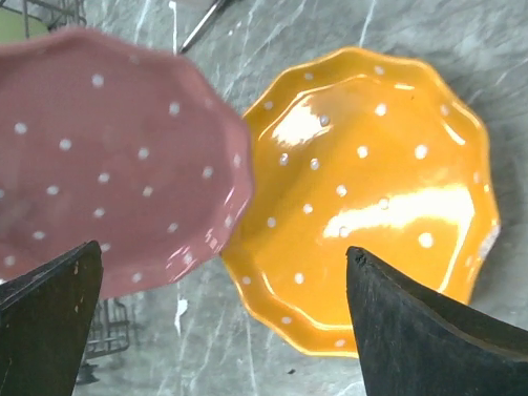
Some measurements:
Suppose a toy car drives from the pink plate at pixel (77, 133) straight to the photo's right side. Does it have to cross the middle of the photo? -> yes
Is less or more of the pink plate at pixel (77, 133) found on the photo's left half than on its right half? -> more
From which side should air be blown at the yellow plate at pixel (370, 160) to move it toward the photo's middle, left or right? -> right
To push the yellow plate at pixel (370, 160) aside, should the gripper travel along the left or right part of the frame? -> right
